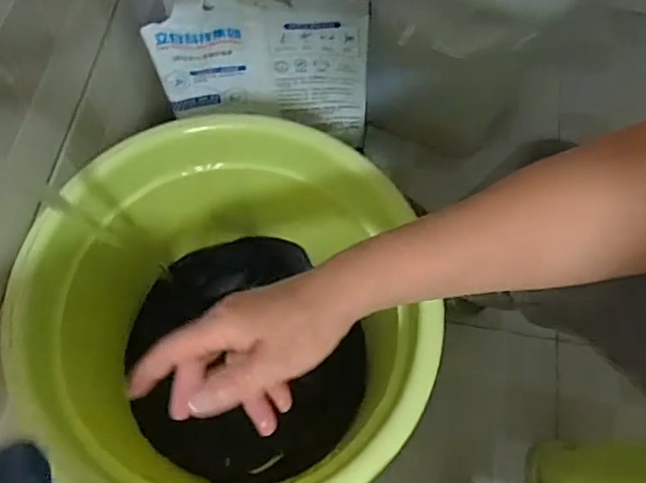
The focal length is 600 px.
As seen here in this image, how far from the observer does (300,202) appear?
0.657 metres

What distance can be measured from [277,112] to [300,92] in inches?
1.77

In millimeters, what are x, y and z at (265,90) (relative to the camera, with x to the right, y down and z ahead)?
(-76, -201, 797)

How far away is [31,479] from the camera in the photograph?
9.60 inches

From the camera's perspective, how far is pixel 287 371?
0.356 m

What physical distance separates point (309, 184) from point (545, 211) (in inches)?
11.85

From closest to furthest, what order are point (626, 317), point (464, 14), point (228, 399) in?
point (228, 399) < point (626, 317) < point (464, 14)

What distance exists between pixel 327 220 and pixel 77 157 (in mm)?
266

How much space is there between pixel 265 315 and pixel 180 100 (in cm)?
50.6

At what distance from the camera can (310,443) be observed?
0.710 meters

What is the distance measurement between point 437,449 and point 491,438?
0.245 ft

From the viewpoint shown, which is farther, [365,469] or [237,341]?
[365,469]

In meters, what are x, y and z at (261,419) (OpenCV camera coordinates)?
(-0.042, 0.122, 0.415)

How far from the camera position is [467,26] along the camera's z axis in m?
0.676

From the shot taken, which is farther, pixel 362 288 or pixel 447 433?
pixel 447 433

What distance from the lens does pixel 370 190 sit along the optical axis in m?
0.563

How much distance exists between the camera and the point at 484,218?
36.6 cm

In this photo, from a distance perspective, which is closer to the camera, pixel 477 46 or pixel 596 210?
pixel 596 210

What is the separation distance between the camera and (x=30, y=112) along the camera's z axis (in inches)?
20.58

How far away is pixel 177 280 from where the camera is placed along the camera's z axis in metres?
0.688

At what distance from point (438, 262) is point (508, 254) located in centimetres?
4.2

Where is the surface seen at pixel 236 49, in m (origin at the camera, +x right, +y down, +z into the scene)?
(-0.107, -0.238, 0.741)

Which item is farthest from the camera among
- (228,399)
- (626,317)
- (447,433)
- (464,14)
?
(447,433)
